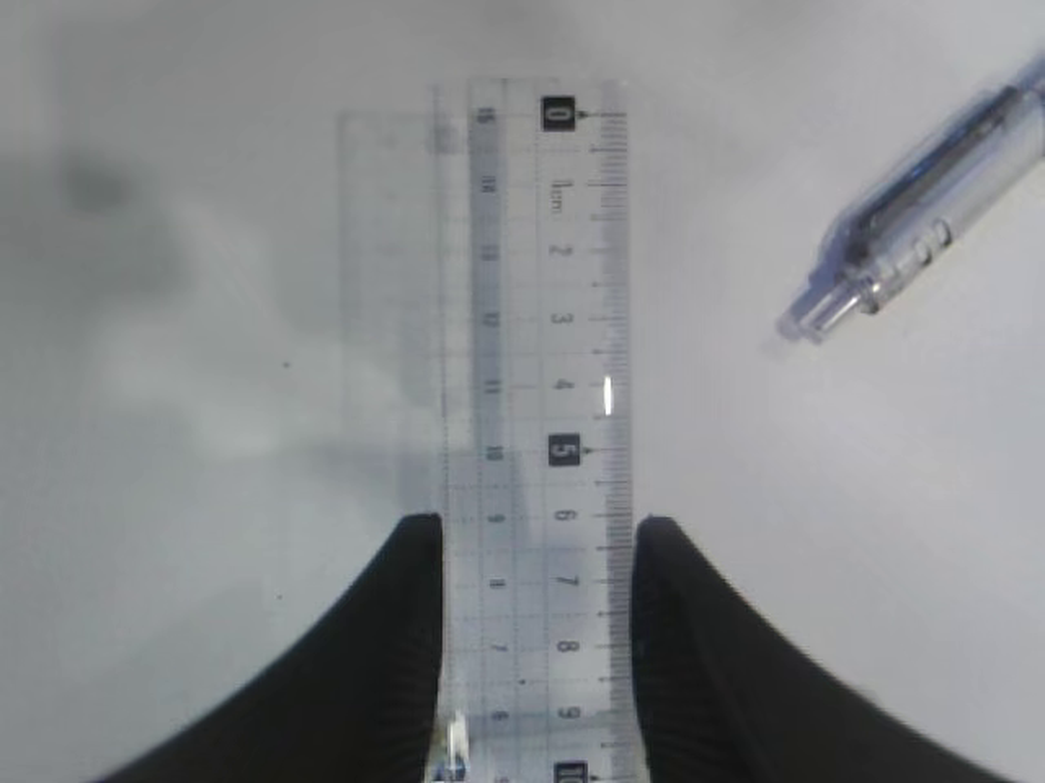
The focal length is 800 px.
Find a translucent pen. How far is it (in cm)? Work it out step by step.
Location: (923, 203)
Opposite edges: (899, 172), (959, 239)
Apparent span = sqrt((959 - 899)^2 + (239 - 172)^2) = 90 px
True span: about 1.7 cm
Depth = focal length * true span / apparent span = 800 * 1.7 / 90 = 15.1 cm
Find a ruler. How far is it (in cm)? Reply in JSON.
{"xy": [547, 410], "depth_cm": 15.6}
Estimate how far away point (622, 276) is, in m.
0.157
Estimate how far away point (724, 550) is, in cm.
16.3
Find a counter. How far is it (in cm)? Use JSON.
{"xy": [198, 410], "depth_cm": 15.5}
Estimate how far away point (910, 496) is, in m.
0.164
